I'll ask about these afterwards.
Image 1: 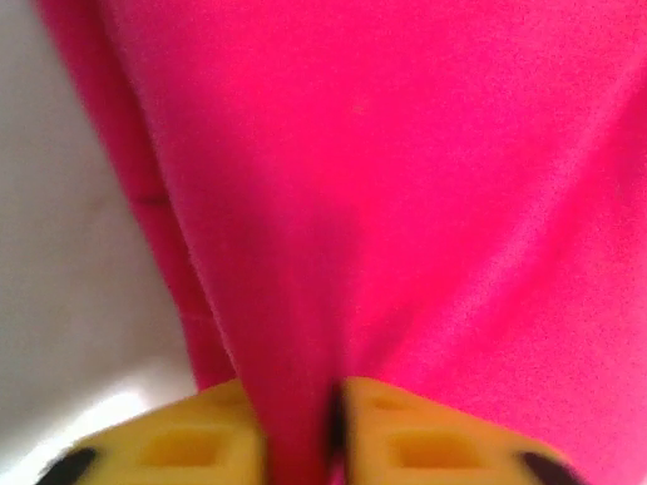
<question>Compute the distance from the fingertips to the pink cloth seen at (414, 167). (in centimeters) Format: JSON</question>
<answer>{"value_cm": 6.6}</answer>
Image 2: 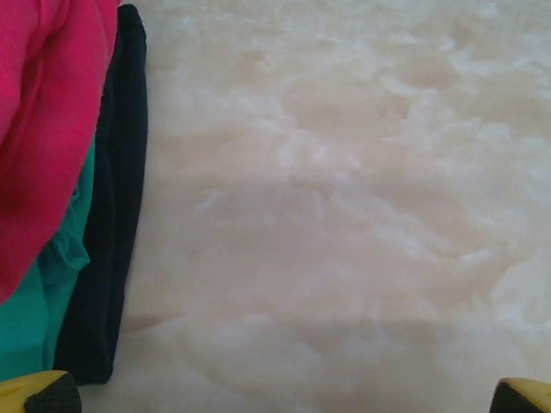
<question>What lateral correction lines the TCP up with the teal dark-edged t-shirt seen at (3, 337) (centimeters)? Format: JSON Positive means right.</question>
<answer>{"right_cm": -7.8}</answer>
